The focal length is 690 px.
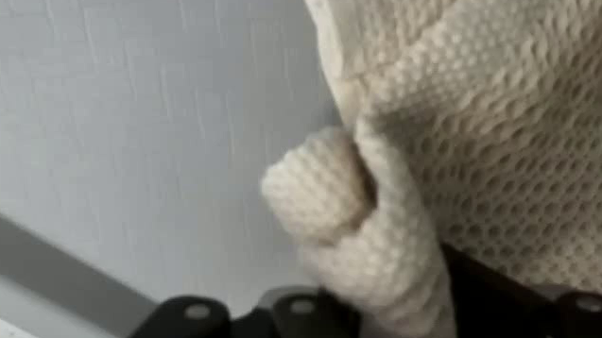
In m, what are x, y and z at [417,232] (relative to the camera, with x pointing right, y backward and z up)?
(0.021, -0.129, -0.012)

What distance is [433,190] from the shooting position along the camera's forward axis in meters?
0.158

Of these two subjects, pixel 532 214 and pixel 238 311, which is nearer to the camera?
pixel 532 214

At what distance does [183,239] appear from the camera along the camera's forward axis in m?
0.202

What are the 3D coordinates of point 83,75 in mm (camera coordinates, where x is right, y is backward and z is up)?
(-57, -179, 25)

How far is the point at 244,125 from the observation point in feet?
0.630

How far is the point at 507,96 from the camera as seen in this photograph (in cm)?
15.8

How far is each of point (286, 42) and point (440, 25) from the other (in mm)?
46

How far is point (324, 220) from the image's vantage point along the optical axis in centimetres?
13.6

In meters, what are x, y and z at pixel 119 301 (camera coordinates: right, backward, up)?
(-0.054, -0.200, -0.039)

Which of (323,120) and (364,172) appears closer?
(364,172)

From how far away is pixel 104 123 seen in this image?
185 millimetres

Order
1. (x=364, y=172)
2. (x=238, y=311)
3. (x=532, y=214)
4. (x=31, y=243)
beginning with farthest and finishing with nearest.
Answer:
(x=238, y=311) → (x=31, y=243) → (x=532, y=214) → (x=364, y=172)

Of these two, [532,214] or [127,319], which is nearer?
[532,214]

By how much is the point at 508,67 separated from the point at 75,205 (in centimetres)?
12.0

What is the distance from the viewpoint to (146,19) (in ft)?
0.580

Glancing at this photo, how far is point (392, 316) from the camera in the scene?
0.417 feet

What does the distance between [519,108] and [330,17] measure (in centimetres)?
4.8

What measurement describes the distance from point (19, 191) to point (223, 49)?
69 mm

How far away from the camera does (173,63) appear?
0.597 ft

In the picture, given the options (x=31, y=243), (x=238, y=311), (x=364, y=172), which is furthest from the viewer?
(x=238, y=311)

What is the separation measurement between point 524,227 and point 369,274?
0.059m

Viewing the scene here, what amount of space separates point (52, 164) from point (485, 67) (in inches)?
4.52
